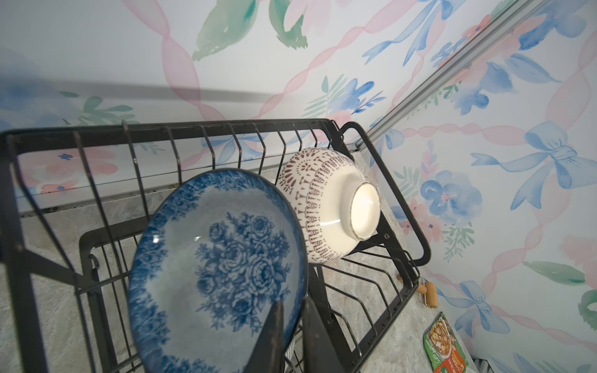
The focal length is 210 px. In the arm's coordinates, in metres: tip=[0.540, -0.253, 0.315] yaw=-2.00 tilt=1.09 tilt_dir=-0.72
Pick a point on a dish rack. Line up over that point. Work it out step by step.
Dish rack: pixel (328, 351)
Spot straight below the gripper: (284, 309)
Offset right in the picture ≈ -0.004 m
Offset up in the picture ≈ -0.013 m
Picture right, in the arm's axes = (cos(yaw), sin(yaw)) = (cos(-2.00), sin(-2.00)) = (-0.416, -0.909)
Picture up, in the arm's axes = (-sin(yaw), cos(yaw)) = (0.909, -0.416)
Move = offset right × picture right + offset up × picture up = -0.004 × (-0.416, -0.909) + (-0.013) × (0.909, -0.416) = (-0.010, 0.009) m
New position = tip + move = (0.540, -0.253) + (-0.010, 0.009) = (0.530, -0.244) m
Distance to move = √((-0.010)² + 0.009²) = 0.013 m
Lined up before moving (within 0.02 m)? 0.013 < 0.02, so yes
